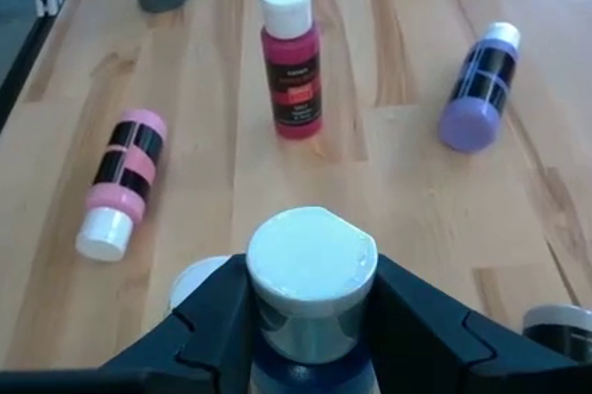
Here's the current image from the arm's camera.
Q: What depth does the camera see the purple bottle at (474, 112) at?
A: 265 mm
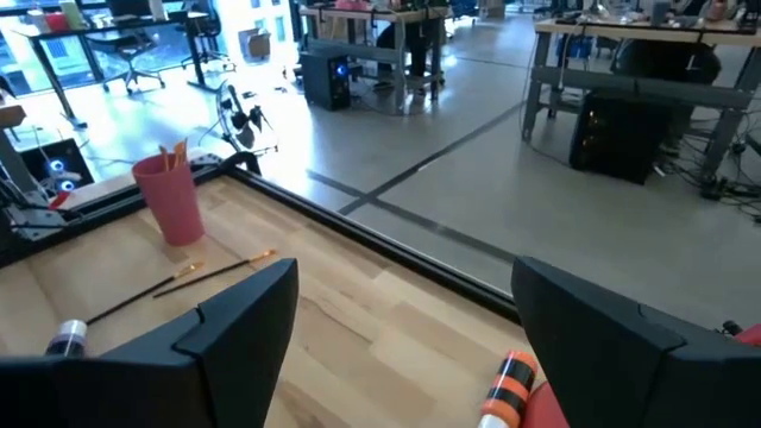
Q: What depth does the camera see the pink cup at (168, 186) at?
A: 550 mm
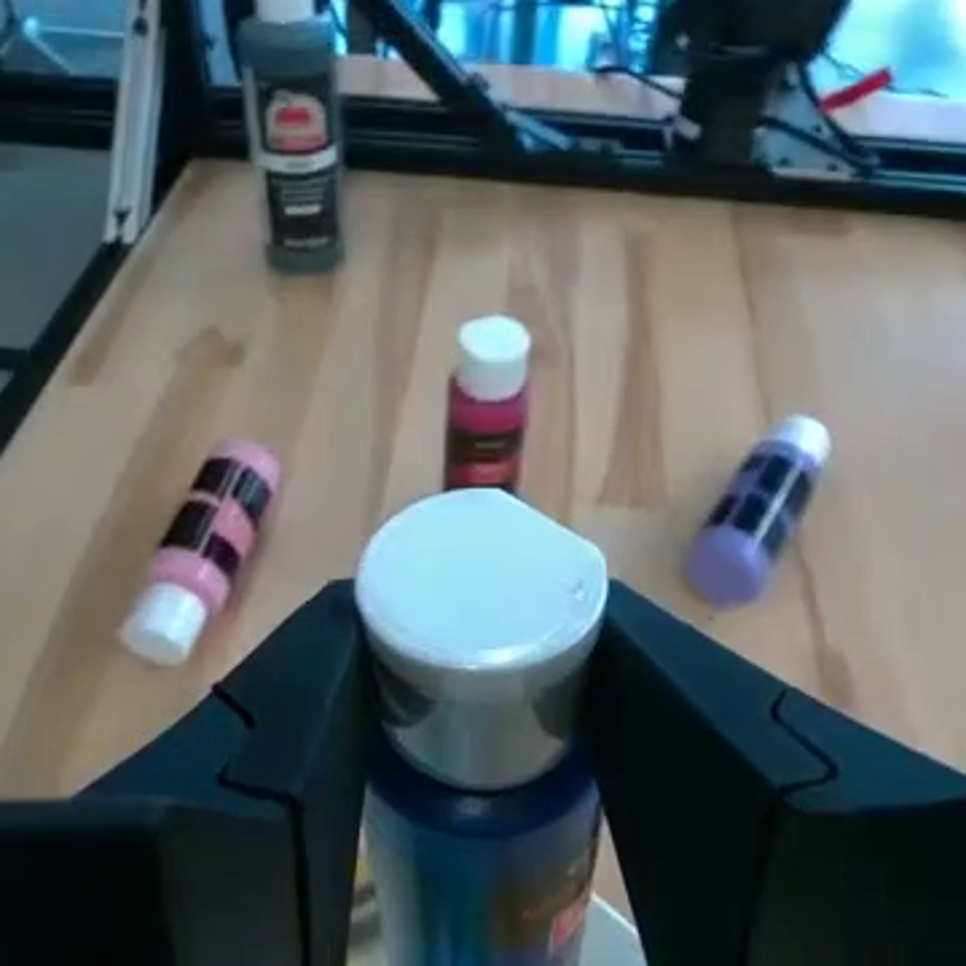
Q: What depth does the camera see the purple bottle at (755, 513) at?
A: 358 mm
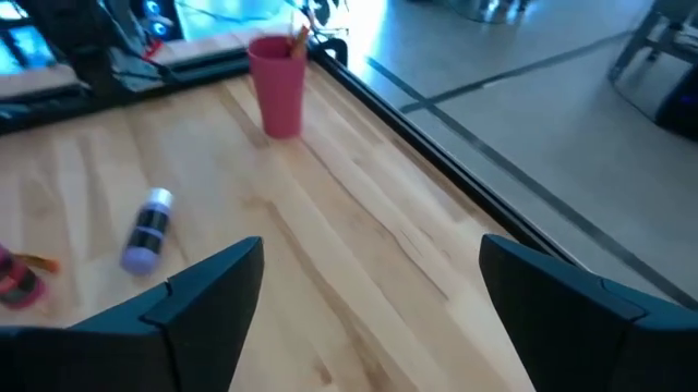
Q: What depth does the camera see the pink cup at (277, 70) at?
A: 447 mm
